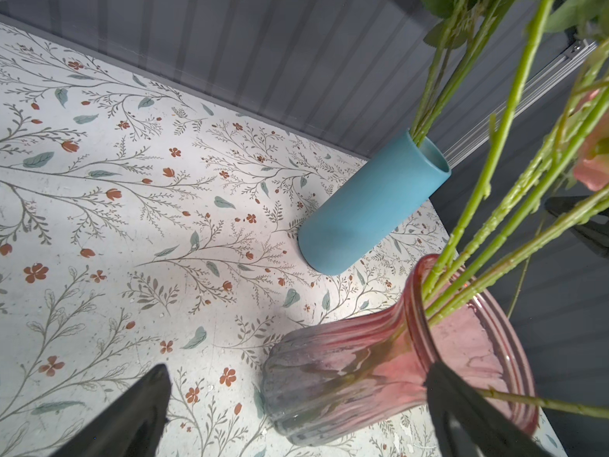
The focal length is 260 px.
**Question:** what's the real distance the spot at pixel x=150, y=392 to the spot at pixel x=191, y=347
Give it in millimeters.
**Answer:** 207 millimeters

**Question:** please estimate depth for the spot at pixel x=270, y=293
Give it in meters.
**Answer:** 0.345 meters

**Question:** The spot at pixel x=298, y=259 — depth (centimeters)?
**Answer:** 40.5 centimeters

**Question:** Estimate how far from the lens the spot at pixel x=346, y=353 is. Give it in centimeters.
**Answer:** 20.6 centimeters

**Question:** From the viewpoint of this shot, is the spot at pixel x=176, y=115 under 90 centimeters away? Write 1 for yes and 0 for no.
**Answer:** 1

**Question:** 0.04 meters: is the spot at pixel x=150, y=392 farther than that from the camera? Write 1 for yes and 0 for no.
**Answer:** 1

